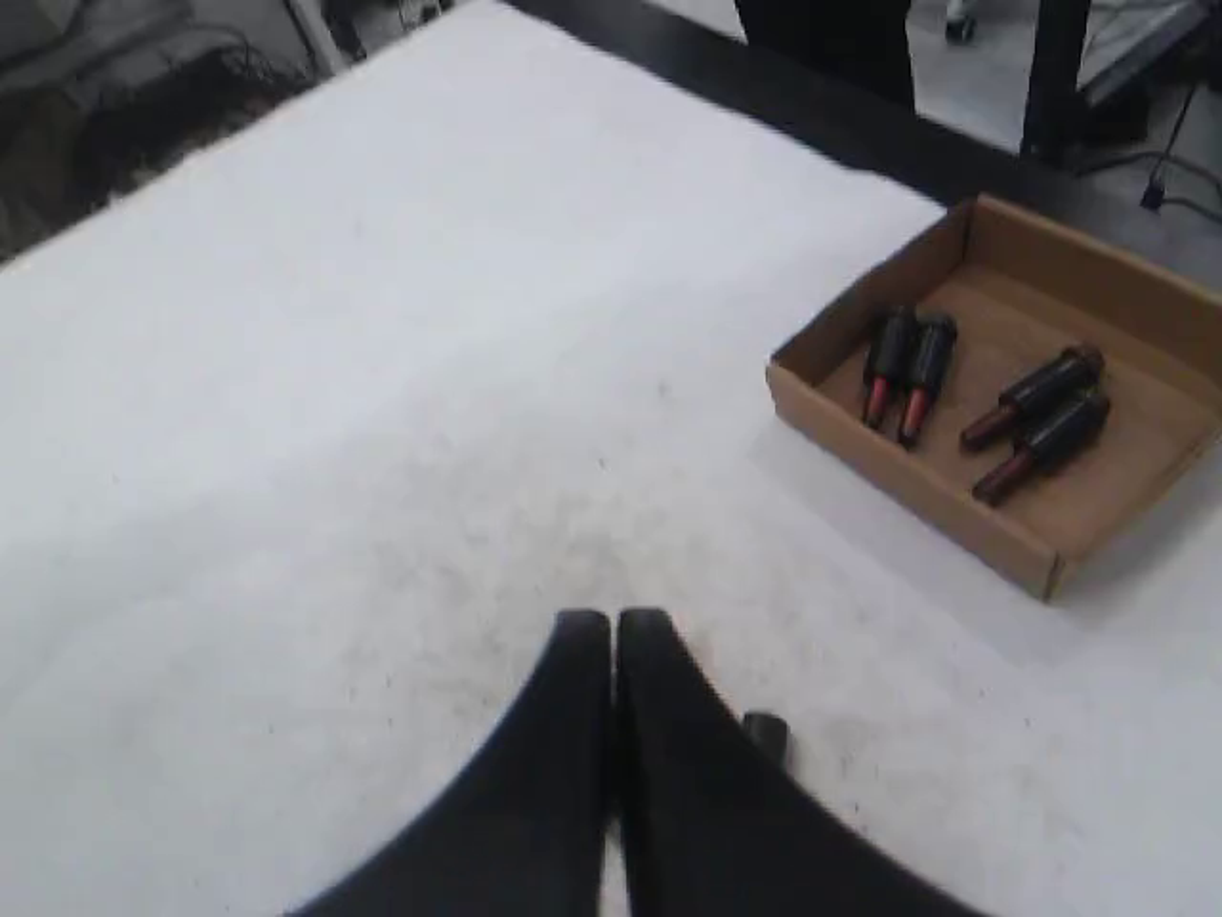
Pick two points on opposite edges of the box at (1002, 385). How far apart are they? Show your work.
Physical span ≈ 15.5 cm
Edge pixels: (914, 511), (1102, 244)
Span in pixels = √((1102 − 914)² + (511 − 244)²) = 327 px
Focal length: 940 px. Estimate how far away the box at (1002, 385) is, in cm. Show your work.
Depth = focal length × physical span / span in pixels = 940 × 15.5 / 327 = 44.6 cm
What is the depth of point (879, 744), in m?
0.361
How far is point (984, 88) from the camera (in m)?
1.640
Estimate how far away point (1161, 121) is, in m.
1.513
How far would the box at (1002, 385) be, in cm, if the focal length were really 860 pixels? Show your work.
Depth = focal length × physical span / span in pixels = 860 × 15.5 / 327 = 40.8 cm
